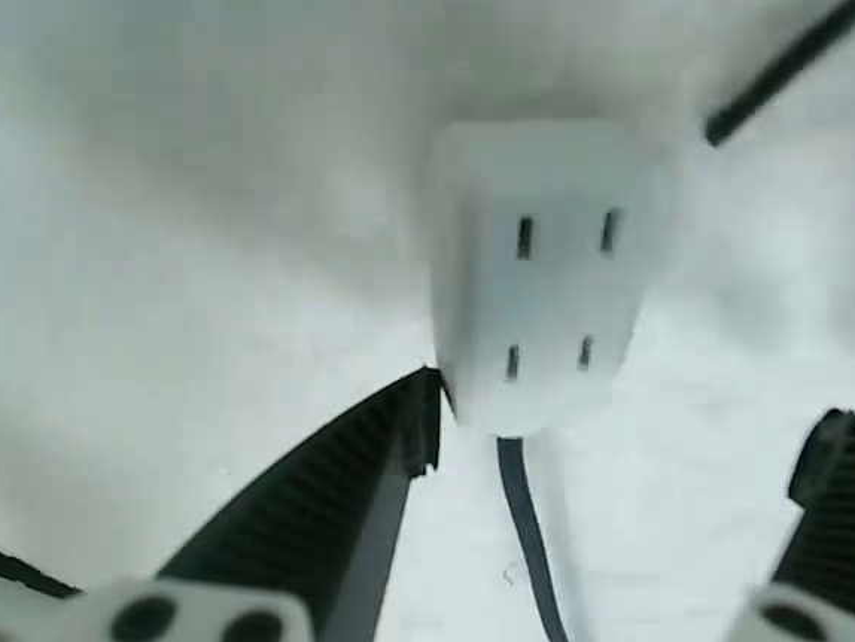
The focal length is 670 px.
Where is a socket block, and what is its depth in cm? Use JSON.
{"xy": [542, 279], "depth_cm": 10.4}
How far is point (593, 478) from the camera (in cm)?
15.3
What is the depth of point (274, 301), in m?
0.14
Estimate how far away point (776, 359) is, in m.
0.13
